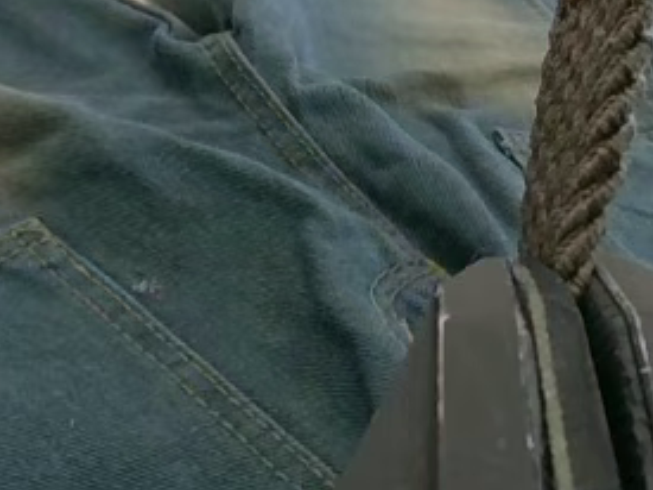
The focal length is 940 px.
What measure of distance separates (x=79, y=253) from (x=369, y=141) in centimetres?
9.9

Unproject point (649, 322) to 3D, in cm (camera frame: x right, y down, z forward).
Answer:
(2.5, 0.6, 7.1)

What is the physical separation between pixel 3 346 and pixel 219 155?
3.26 inches

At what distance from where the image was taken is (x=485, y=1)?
46.2cm

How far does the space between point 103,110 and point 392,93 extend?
0.105 m

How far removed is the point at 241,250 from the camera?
263mm

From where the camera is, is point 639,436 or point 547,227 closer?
point 639,436

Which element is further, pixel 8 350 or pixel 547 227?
pixel 8 350

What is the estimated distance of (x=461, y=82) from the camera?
0.377 metres

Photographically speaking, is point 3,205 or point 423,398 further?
point 3,205

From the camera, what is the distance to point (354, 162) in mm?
302

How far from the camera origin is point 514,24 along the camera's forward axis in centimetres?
44.5

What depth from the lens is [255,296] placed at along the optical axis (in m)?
0.251

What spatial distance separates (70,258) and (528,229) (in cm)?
17.9

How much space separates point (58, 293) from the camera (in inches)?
9.69

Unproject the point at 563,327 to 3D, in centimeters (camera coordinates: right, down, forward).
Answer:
(1.9, 0.7, 7.4)

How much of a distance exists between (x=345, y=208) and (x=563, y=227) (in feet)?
0.638

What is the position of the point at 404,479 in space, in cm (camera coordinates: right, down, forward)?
(0.5, 1.6, 6.3)

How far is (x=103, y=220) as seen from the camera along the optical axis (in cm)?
26.8

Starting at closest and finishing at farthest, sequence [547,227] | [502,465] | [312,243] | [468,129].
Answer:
1. [502,465]
2. [547,227]
3. [312,243]
4. [468,129]

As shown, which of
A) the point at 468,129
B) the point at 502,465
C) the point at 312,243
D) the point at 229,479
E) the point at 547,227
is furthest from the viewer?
the point at 468,129

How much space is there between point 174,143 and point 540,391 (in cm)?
22.7

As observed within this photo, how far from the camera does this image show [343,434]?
8.48 inches
